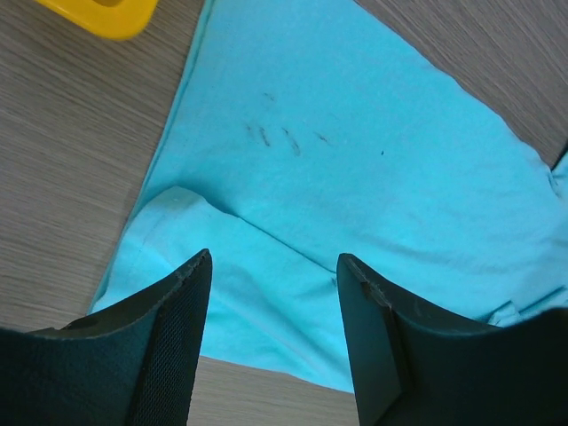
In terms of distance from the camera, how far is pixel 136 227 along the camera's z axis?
0.769 feet

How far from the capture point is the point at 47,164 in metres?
0.21

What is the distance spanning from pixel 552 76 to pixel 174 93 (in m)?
0.35

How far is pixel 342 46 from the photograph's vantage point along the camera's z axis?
252 mm

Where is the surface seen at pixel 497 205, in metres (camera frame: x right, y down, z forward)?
(0.223, -0.010, 0.362)

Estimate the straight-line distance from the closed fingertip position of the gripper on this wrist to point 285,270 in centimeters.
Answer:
14.9

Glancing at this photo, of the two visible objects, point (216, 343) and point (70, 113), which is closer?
point (70, 113)

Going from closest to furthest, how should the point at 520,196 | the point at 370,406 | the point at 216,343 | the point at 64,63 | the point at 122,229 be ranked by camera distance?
the point at 370,406 → the point at 64,63 → the point at 122,229 → the point at 216,343 → the point at 520,196

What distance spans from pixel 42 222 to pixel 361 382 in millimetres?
216

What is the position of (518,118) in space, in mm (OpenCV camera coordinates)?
(228, -94, 336)

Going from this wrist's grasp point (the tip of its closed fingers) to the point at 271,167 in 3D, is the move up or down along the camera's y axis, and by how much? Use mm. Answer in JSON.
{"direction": "up", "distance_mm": 54}

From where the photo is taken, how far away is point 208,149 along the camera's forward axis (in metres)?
0.24

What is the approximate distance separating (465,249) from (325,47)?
0.835ft

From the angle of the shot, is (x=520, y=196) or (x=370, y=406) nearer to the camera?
(x=370, y=406)

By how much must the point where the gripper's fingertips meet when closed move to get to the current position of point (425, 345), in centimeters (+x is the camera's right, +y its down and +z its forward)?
(2.9, 0.5, -8.7)

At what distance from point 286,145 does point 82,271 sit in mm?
168

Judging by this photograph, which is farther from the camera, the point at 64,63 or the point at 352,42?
the point at 352,42

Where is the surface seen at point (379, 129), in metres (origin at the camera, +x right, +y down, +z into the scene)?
(0.077, -0.070, 0.284)

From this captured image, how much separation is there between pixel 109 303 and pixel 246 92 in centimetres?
17.9

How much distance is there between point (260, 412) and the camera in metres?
0.34

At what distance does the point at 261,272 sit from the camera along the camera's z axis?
288 millimetres

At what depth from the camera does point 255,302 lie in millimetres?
295

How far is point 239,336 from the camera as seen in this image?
301mm

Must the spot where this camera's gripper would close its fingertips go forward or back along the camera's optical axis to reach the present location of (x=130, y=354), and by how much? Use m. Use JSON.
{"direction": "back", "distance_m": 0.082}

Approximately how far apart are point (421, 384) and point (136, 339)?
0.06 metres

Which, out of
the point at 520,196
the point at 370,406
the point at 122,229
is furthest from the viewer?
the point at 520,196

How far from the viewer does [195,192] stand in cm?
24.9
